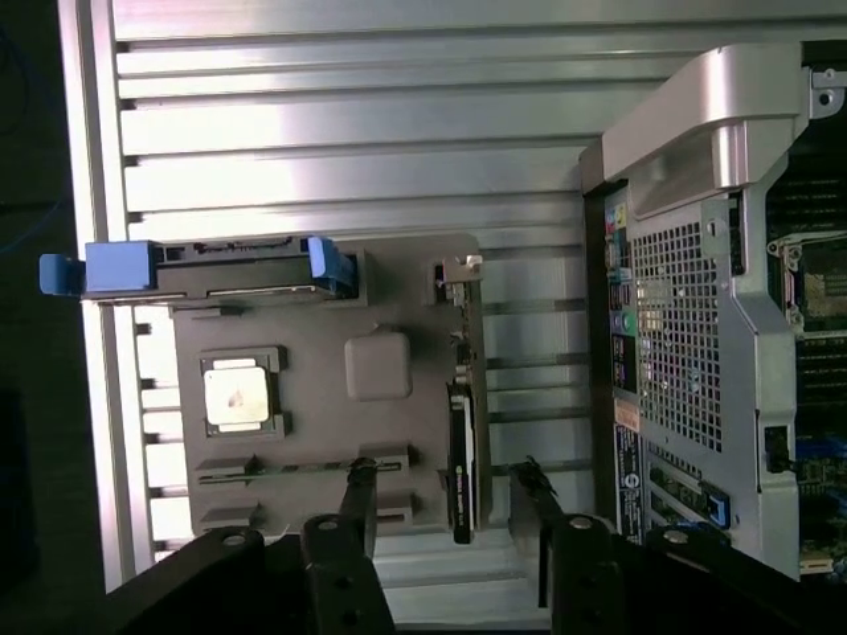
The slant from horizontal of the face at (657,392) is 89 deg.
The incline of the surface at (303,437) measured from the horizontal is 2 deg.
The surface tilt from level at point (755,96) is 6 deg.
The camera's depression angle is 88 deg.
